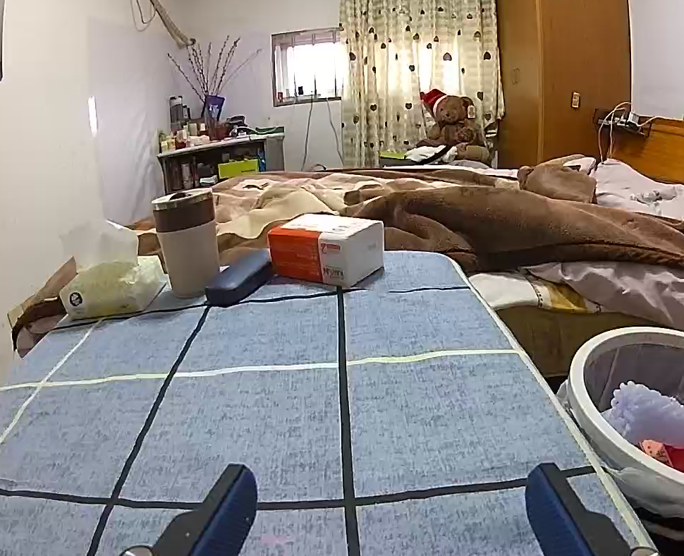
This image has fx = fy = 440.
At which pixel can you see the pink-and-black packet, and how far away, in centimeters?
I can't see the pink-and-black packet here.
What's the depth of the blue table at pixel <255, 406> in this frame? No need to be exact. Answer in a sentence.
The blue table at pixel <255, 406> has a depth from the camera of 32 cm.
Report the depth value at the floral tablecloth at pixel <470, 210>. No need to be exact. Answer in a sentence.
I can't tell, because I don't see any floral tablecloth.
State how much farther from the camera the spot at pixel <540, 116> is than the spot at pixel <191, 351>. No need to be exact. Answer in a sentence.
In this image, the spot at pixel <540, 116> is behind the spot at pixel <191, 351> by roughly 152 cm.
